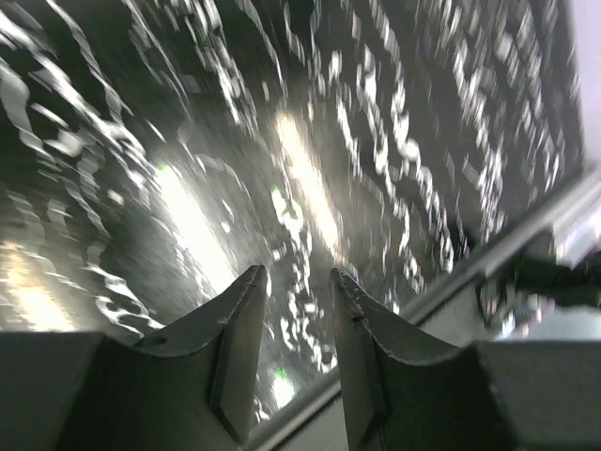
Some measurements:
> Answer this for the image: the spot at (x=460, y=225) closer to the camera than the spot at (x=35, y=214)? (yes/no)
no
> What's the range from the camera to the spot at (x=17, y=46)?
Measured from the camera, the spot at (x=17, y=46) is 23.6 centimeters away.
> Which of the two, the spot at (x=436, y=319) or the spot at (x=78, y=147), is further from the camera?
Between the spot at (x=436, y=319) and the spot at (x=78, y=147), the object deeper in the scene is the spot at (x=436, y=319).
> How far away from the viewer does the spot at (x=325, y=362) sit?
The camera's distance to the spot at (x=325, y=362) comes out to 39.8 centimeters.
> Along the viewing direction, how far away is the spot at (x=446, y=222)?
The spot at (x=446, y=222) sits 47.0 centimeters from the camera.
